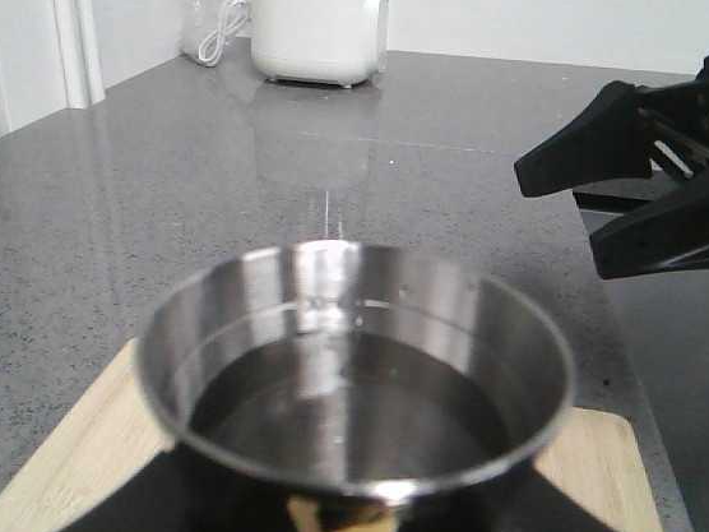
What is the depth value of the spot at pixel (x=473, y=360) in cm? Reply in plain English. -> The spot at pixel (x=473, y=360) has a depth from the camera of 12.3 cm.
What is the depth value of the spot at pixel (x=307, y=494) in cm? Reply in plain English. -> The spot at pixel (x=307, y=494) has a depth from the camera of 6.4 cm.
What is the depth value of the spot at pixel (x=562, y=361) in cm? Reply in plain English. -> The spot at pixel (x=562, y=361) has a depth from the camera of 9.8 cm.
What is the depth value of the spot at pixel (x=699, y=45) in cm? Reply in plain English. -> The spot at pixel (x=699, y=45) has a depth from the camera of 119.3 cm.
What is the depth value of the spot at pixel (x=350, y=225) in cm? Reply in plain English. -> The spot at pixel (x=350, y=225) has a depth from the camera of 55.9 cm.
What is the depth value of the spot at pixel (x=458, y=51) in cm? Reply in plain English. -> The spot at pixel (x=458, y=51) has a depth from the camera of 125.0 cm.
